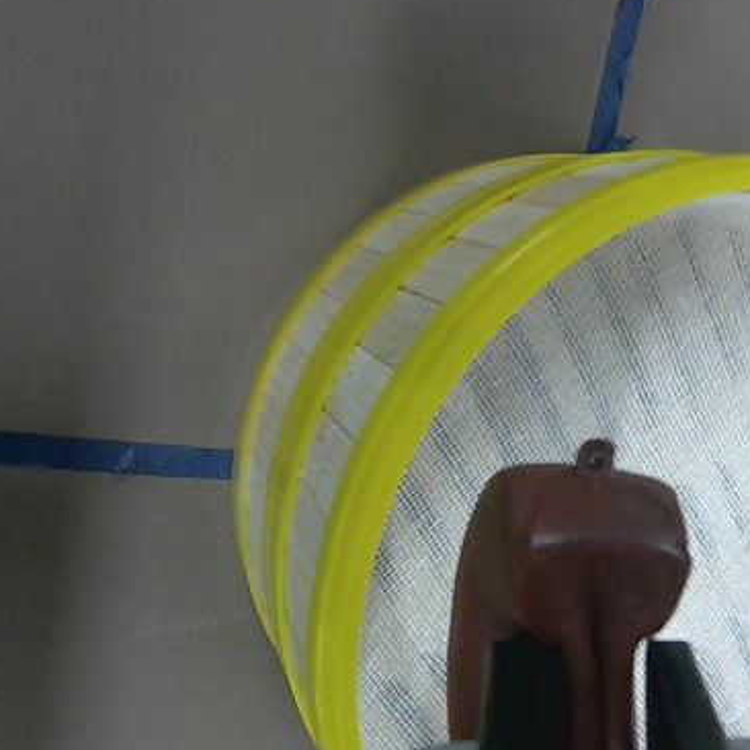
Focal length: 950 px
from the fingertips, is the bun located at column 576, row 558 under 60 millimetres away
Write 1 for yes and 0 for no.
1
